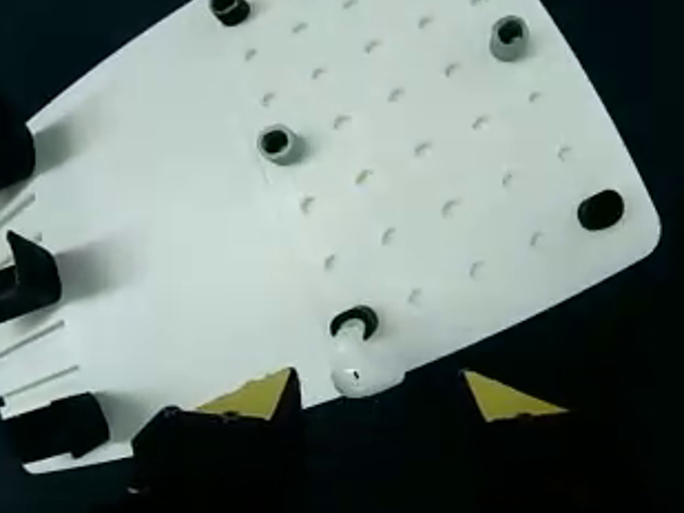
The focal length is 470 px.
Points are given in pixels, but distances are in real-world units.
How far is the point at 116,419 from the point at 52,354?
4.3 cm

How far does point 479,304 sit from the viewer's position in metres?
0.136

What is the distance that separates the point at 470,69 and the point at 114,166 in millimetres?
138

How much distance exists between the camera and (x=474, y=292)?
0.136 m

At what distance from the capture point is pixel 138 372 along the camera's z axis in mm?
164

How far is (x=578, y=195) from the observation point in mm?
128

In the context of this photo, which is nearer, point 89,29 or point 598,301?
point 598,301

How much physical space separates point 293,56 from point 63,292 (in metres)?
0.136

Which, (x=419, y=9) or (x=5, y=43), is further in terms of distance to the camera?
(x=5, y=43)

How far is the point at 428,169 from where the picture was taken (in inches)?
5.47

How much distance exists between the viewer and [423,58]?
0.456ft

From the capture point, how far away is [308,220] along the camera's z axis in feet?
0.485

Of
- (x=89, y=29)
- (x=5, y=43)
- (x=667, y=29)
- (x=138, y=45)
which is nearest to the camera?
(x=667, y=29)

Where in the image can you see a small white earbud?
(350, 370)

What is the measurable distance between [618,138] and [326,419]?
13.4cm

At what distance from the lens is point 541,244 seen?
5.16 inches

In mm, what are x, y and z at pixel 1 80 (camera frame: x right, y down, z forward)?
(-203, -94, 205)

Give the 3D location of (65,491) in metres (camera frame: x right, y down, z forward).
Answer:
(-0.142, 0.124, 0.187)
